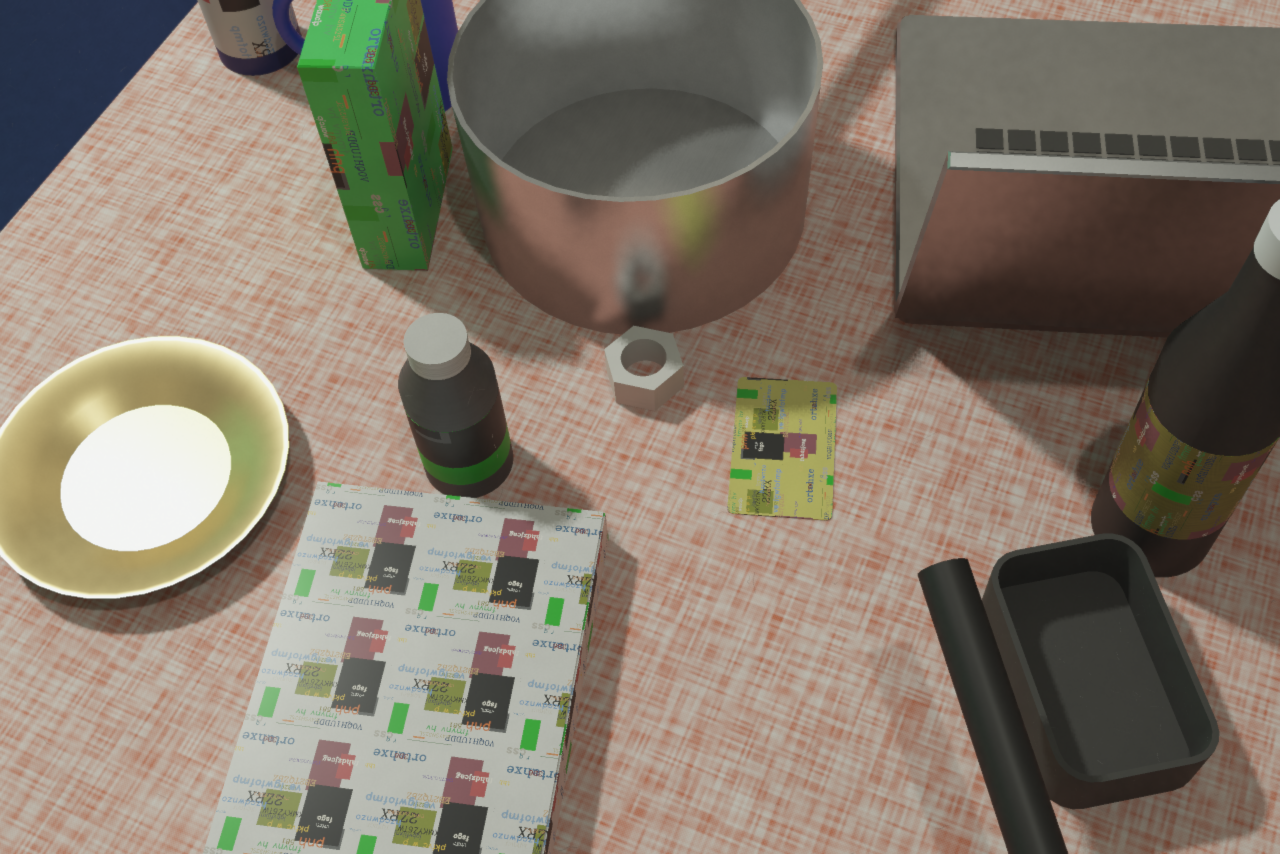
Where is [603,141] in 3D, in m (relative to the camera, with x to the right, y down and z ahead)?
(-0.023, -0.176, 0.882)

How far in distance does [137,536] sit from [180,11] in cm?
152.9

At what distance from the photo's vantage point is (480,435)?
0.709m

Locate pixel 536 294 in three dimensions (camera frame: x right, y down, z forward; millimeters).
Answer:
(-58, -75, 807)

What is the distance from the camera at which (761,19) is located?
2.690 feet

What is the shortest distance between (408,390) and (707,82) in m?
0.319

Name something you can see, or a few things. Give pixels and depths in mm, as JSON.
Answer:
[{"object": "plate", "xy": [138, 466], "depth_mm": 768}, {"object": "box", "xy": [379, 124], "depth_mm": 737}]

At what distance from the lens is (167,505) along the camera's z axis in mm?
754

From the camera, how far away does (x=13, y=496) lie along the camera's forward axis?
0.749 meters

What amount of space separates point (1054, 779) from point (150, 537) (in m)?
0.462

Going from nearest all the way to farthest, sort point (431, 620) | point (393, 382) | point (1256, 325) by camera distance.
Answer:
point (1256, 325), point (431, 620), point (393, 382)

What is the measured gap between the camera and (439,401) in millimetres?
683

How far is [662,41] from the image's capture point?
2.863ft

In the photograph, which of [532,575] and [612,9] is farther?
[612,9]

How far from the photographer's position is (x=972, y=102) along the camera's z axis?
2.872ft

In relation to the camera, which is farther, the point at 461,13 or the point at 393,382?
the point at 461,13

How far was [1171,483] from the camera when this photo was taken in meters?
0.643

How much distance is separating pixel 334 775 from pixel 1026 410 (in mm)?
402
